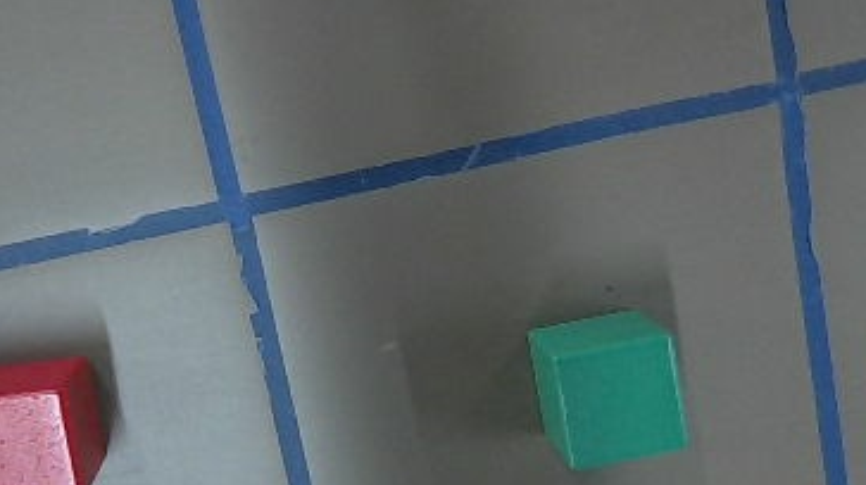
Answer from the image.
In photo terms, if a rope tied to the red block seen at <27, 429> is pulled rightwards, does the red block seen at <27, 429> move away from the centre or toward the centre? toward the centre
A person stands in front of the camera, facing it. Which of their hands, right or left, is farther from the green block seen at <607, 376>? right
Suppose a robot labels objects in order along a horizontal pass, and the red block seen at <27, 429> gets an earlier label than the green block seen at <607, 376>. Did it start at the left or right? left
